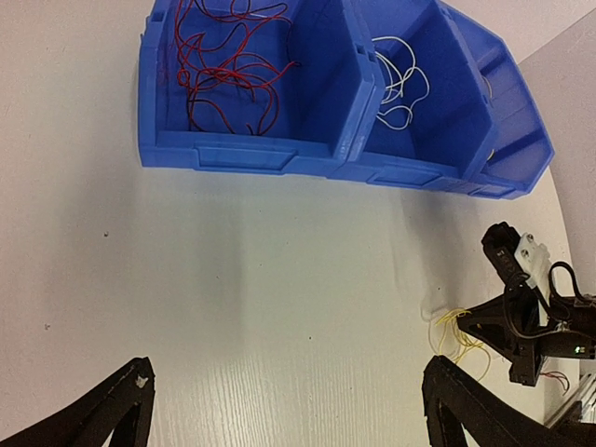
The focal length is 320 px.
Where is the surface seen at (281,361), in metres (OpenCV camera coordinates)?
(-0.006, 0.115, 0.237)

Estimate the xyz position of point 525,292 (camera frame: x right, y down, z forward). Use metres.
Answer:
(0.208, 0.066, 0.221)

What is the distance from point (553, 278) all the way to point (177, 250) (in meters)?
0.322

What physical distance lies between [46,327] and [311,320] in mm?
215

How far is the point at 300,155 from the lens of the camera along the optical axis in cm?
22.8

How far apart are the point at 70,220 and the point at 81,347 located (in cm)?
9.9

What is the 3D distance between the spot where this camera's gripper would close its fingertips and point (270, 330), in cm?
15.4

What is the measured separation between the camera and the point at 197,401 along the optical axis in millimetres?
206

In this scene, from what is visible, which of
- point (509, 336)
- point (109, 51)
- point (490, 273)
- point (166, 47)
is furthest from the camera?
point (490, 273)

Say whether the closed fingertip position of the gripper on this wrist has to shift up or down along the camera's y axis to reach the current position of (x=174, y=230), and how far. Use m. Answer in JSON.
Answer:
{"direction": "up", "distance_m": 0.043}

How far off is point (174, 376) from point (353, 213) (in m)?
0.213

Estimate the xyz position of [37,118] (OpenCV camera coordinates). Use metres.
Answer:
(-0.229, -0.091, 0.217)

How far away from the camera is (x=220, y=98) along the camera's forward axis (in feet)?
0.923

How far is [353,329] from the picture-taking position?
10.48 inches

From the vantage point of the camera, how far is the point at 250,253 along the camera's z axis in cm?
25.5

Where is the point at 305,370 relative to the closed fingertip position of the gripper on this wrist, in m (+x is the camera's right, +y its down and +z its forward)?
(0.014, 0.072, 0.148)

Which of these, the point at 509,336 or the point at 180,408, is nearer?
the point at 180,408

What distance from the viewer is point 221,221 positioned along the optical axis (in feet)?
0.832

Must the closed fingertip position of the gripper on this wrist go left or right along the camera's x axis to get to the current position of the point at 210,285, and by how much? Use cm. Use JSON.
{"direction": "left", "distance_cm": 6.0}

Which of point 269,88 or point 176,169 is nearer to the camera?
point 176,169

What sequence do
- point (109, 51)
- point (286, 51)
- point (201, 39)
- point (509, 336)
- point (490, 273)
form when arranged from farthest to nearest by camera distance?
point (490, 273)
point (286, 51)
point (201, 39)
point (109, 51)
point (509, 336)

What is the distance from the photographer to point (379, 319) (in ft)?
0.910

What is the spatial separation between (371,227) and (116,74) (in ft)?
0.955

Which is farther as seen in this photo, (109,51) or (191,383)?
(109,51)

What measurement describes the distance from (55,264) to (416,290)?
12.95 inches

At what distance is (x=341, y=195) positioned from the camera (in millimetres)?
301

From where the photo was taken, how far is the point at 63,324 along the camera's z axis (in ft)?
0.613
